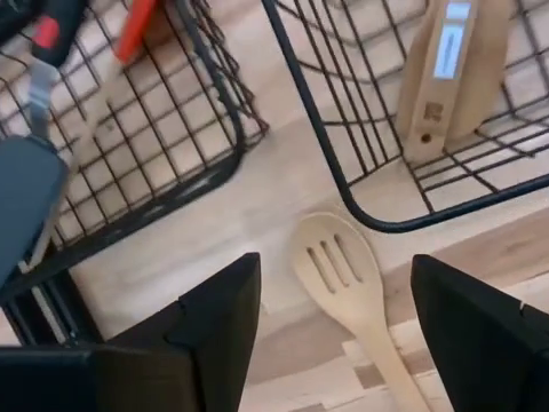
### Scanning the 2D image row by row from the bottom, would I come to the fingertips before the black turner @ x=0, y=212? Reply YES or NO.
YES.

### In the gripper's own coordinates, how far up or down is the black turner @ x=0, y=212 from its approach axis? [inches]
Move 1.5 in down.

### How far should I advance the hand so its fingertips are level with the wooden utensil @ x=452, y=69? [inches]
I'd say 5.8 in.

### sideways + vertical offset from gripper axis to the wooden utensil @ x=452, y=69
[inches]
You'd move 3.3 in right and 2.3 in up.

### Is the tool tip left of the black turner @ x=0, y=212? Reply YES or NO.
NO

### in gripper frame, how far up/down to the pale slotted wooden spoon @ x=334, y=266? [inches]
The gripper should go 3.5 in down.

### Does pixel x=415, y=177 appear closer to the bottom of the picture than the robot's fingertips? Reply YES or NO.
NO.

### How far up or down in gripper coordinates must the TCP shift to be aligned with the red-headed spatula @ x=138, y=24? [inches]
Shift 3.5 in up.

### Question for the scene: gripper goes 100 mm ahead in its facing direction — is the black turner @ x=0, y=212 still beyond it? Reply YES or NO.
YES

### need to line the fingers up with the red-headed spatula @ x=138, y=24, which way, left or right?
I'm going with left.

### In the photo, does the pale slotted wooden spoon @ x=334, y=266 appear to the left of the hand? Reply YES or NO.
NO

